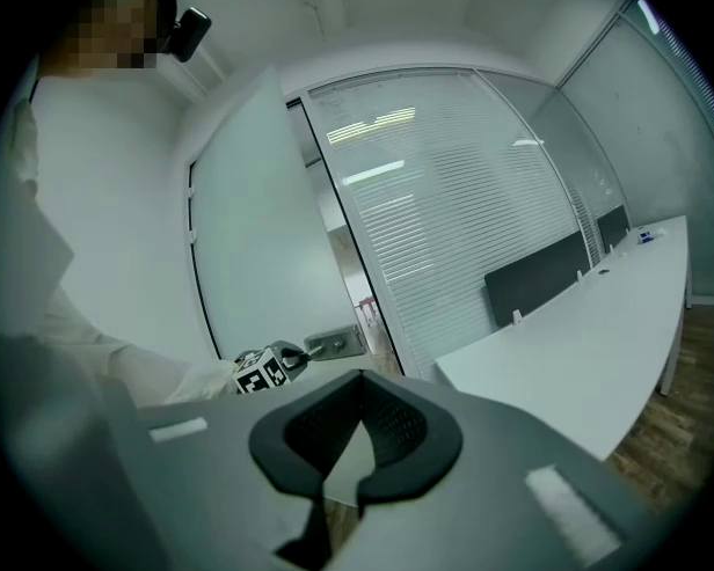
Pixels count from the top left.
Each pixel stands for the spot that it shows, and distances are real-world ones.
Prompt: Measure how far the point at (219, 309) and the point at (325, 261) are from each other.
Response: 60.6 cm

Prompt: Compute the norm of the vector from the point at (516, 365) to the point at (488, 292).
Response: 31.2 cm

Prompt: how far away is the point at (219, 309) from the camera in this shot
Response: 75.2 cm

